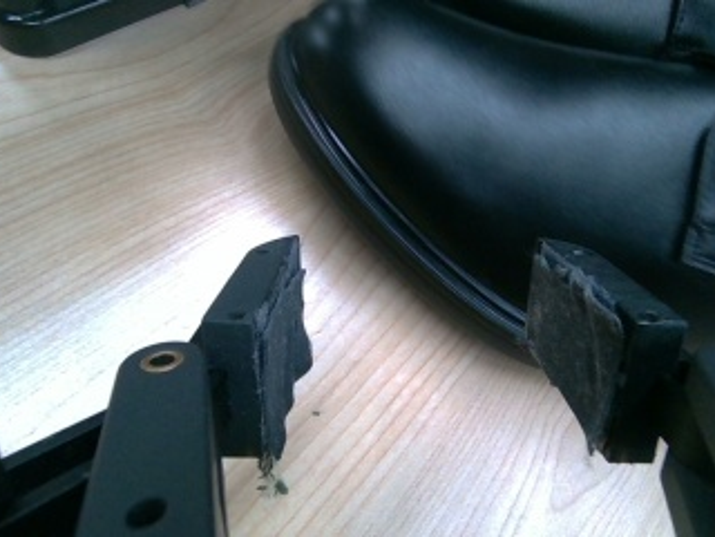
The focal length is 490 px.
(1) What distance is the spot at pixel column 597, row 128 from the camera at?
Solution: 6.4in
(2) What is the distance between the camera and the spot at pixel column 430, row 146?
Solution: 6.1in
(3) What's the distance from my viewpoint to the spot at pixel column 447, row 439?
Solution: 6.1in
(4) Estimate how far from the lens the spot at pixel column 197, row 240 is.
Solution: 6.2in
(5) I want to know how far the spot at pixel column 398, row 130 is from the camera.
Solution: 6.1in
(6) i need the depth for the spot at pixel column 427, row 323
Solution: 6.7in
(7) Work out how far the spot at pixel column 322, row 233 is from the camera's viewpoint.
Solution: 6.7in
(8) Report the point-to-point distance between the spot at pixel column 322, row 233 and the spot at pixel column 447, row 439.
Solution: 3.2in
